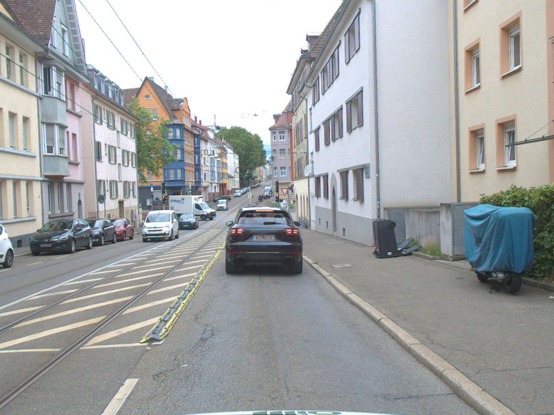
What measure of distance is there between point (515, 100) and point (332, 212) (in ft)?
51.2

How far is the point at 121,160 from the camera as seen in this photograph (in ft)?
171

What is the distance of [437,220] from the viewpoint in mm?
16679

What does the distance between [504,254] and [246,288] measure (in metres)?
5.10

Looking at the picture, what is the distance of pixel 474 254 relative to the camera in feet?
32.7

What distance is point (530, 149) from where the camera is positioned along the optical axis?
15.1m

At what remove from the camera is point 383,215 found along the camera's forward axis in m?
20.7

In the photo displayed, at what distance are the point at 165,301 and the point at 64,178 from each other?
93.2 ft

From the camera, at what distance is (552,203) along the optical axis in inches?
365

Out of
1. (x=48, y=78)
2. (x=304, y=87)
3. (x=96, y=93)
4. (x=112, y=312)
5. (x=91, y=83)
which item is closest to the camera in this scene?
(x=112, y=312)

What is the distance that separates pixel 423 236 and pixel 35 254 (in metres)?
16.9

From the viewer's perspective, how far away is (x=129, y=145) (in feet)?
182

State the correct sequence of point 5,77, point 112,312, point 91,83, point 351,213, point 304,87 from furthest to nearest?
point 91,83 → point 304,87 → point 5,77 → point 351,213 → point 112,312

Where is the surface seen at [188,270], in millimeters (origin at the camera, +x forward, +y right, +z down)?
(15655, -2474, 1680)

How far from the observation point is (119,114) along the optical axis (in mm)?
51697

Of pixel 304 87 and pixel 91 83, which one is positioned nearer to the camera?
pixel 304 87

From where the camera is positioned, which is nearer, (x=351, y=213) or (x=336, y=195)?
(x=351, y=213)

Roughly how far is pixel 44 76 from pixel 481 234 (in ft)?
97.1

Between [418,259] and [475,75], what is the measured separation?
755cm

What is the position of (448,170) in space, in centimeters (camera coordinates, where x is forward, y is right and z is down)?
(2082, 637, -132)

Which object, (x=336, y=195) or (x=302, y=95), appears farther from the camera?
(x=302, y=95)

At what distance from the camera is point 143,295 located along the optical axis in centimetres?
1126

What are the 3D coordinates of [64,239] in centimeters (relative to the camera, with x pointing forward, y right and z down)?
(2413, -922, 134)
